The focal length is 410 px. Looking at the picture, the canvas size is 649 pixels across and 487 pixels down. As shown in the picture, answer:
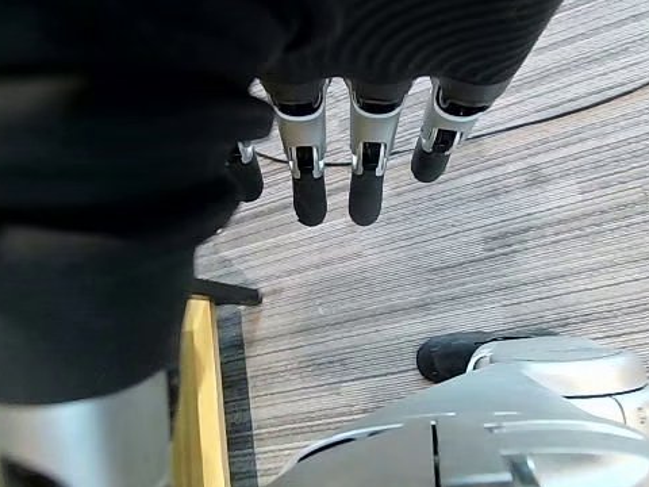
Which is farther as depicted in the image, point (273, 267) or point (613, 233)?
point (273, 267)

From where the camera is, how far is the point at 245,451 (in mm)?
626

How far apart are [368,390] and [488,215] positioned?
0.288m

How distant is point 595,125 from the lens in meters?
0.497

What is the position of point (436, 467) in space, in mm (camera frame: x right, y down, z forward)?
(21, 41, 76)

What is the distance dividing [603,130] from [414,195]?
9.80 inches

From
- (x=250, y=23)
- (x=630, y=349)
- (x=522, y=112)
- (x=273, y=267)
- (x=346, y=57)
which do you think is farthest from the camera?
(x=273, y=267)

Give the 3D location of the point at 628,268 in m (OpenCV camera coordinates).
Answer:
(0.354, 0.029, 0.461)

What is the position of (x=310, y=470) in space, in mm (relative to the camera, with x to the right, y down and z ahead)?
(-3, 50, 92)

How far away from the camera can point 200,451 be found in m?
0.540

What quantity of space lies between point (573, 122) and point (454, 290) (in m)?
0.266

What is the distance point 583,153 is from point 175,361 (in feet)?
1.881

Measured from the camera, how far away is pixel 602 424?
0.098m

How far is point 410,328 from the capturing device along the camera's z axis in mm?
554

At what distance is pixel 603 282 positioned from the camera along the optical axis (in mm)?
469

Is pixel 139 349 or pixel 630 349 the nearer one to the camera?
pixel 139 349

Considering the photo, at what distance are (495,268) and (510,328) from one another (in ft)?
0.249

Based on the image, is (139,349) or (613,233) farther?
(613,233)

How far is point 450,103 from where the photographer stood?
0.127 m

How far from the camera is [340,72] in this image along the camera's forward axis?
0.283ft

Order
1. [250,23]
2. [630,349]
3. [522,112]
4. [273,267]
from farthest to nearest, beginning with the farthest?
[273,267], [522,112], [630,349], [250,23]

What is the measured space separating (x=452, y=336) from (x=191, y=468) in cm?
37.3

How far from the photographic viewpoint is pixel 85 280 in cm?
4.8
